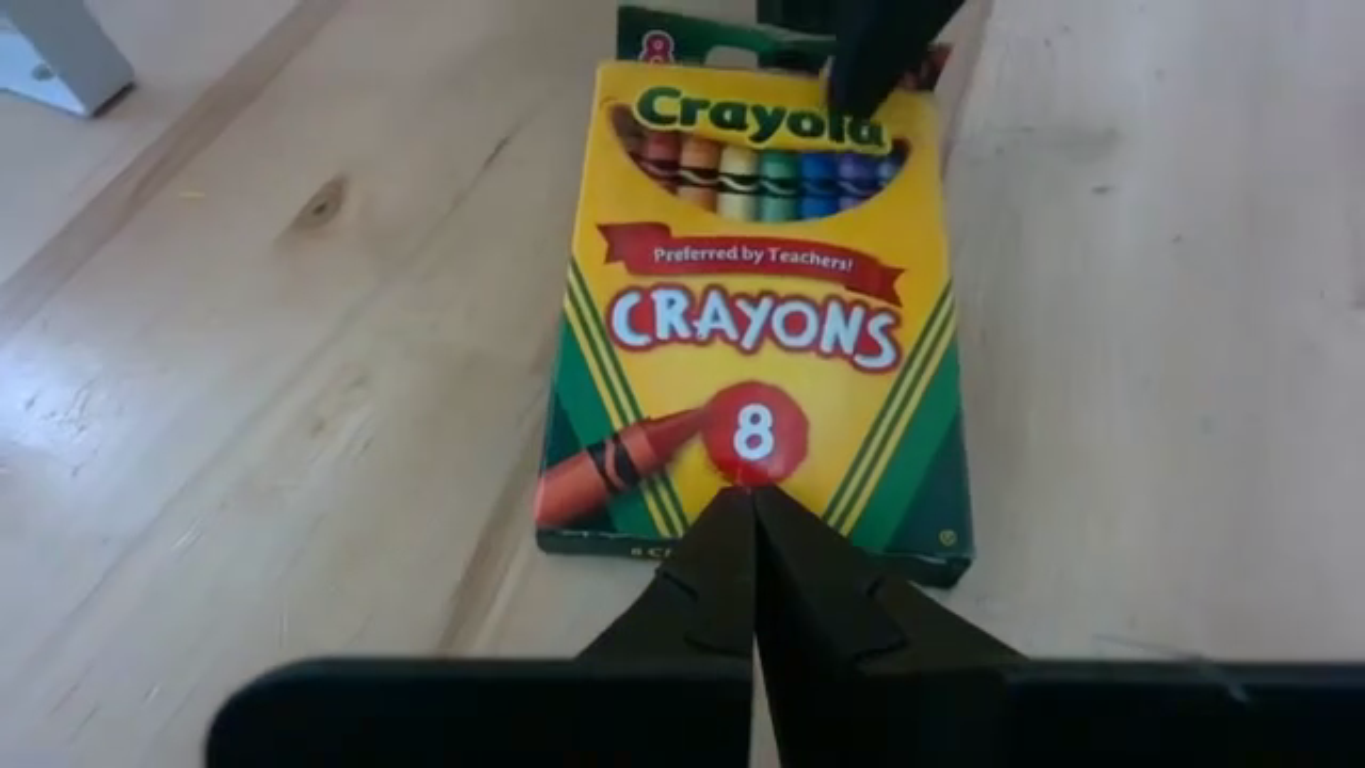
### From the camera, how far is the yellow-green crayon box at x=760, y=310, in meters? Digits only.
0.111

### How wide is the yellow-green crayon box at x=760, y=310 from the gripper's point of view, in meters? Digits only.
0.063

